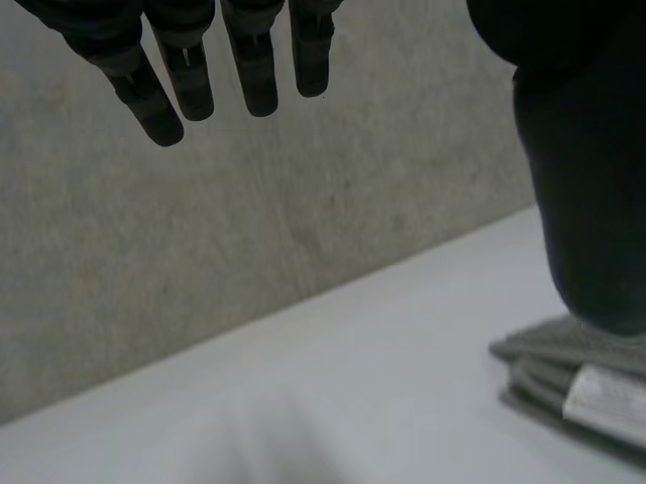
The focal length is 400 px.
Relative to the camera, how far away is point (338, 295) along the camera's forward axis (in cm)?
65.3

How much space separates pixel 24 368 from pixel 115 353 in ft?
0.372

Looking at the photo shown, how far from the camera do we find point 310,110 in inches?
26.37

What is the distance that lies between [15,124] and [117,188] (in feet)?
0.477

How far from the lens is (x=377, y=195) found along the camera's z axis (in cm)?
72.3

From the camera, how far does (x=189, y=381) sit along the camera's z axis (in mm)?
499

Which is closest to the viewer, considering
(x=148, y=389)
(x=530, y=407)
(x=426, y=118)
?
(x=530, y=407)

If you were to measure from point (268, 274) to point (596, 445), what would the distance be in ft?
1.626

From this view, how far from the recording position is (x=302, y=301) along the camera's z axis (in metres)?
0.679

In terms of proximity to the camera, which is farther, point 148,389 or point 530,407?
point 148,389

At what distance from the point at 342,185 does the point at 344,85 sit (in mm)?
174

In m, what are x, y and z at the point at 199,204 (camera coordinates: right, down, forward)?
(-0.193, -0.064, 0.615)

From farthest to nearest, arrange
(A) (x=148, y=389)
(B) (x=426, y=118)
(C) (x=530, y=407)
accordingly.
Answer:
(B) (x=426, y=118) → (A) (x=148, y=389) → (C) (x=530, y=407)

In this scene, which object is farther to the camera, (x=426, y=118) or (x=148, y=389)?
(x=426, y=118)

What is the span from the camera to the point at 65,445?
1.414 feet

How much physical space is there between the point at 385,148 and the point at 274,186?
22.1cm

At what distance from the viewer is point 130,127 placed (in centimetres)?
57.4

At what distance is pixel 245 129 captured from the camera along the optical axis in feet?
2.077

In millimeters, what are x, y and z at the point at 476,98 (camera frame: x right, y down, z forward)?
(307, -296, 792)

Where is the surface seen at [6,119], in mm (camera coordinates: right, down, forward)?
(-422, -168, 522)

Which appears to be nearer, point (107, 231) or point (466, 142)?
point (107, 231)

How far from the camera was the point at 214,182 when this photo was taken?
2.037 ft

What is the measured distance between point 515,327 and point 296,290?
0.367 m
